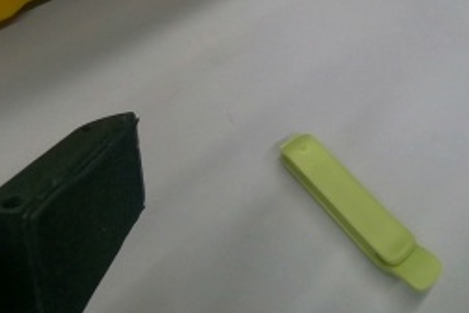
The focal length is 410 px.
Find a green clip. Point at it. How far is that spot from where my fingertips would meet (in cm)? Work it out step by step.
Where the fingertips would meet: at (319, 131), depth ~ 11.4 cm
Green clip: at (360, 211), depth ~ 13.5 cm
Ahead = object depth - fingertip depth = 13.5 - 11.4 = 2.1 cm
Right of the fingertips ~ 1.6 cm
Down from the fingertips ~ 2.8 cm
Distance = sqrt(ahead**2 + right**2 + down**2) = sqrt(2.1**2 + 1.6**2 + 2.8**2) = 3.8 cm
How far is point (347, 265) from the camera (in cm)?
13.5
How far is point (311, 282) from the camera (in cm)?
13.1
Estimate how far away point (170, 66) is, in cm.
18.0
